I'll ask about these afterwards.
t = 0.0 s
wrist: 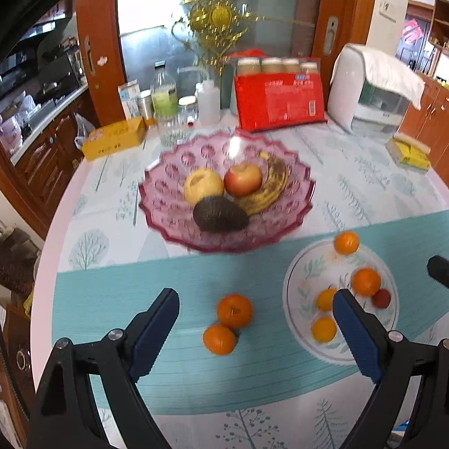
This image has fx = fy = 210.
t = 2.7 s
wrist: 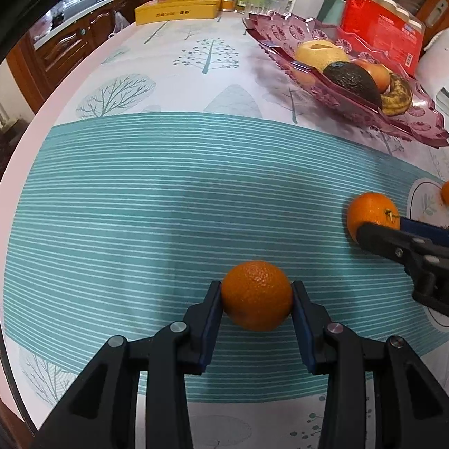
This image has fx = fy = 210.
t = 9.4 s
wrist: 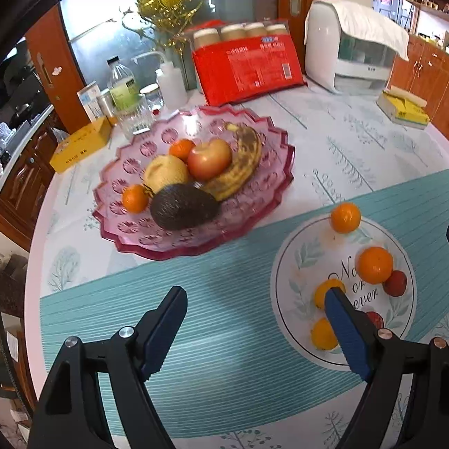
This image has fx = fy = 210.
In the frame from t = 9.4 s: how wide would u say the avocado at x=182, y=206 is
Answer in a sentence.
The breadth of the avocado at x=182, y=206 is about 5.3 cm.
